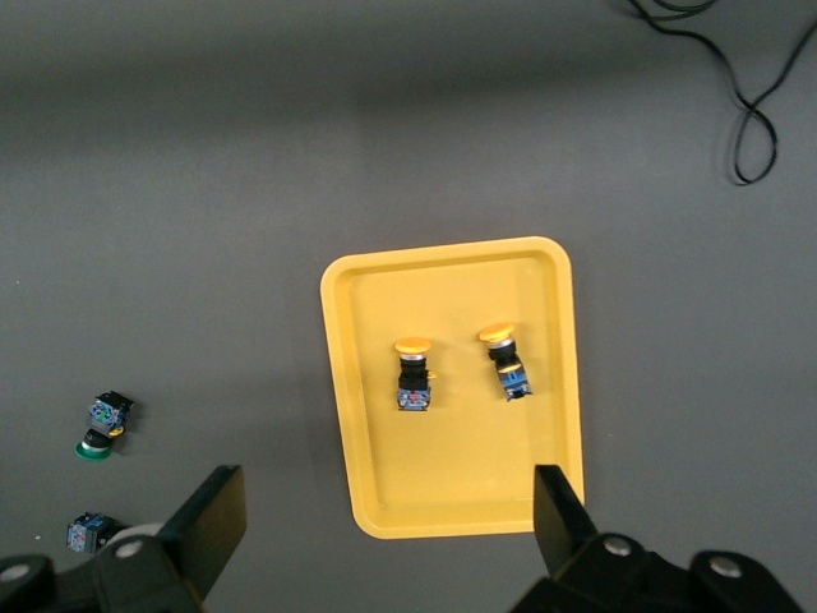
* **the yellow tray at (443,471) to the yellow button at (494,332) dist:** 189mm
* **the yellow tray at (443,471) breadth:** 264mm
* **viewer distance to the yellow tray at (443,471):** 592mm
